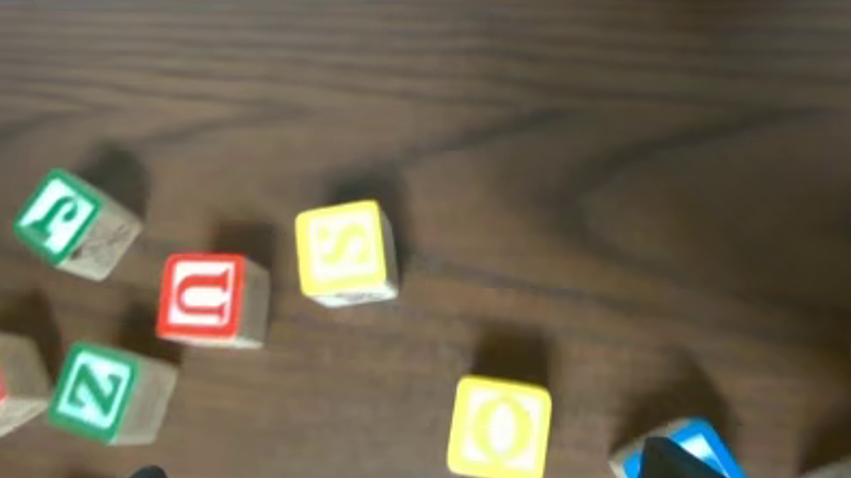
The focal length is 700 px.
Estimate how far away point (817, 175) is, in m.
0.251
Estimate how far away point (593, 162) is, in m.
0.267
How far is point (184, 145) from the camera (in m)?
0.300
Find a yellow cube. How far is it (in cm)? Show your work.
Location: (500, 431)
Edges: (454, 423), (547, 438)
Apparent size = √((547 − 454)² + (438 − 423)²) = 94 px
Real size ≈ 2.9 cm
Depth = focal length × real size / apparent size = 700 × 2.9 / 94 = 21.6 cm
